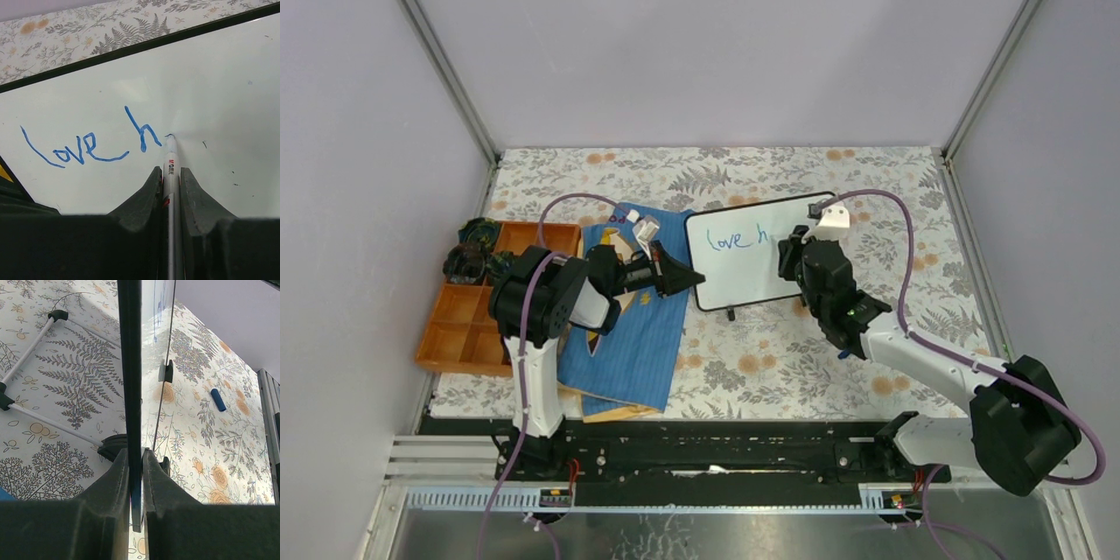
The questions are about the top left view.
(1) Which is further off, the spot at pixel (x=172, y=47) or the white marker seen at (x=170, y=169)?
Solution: The spot at pixel (x=172, y=47)
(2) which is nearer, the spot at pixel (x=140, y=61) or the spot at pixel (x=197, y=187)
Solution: The spot at pixel (x=197, y=187)
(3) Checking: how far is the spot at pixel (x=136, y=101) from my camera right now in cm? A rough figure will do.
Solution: 19 cm
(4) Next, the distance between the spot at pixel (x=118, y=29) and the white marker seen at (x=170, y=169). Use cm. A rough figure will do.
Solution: 43 cm
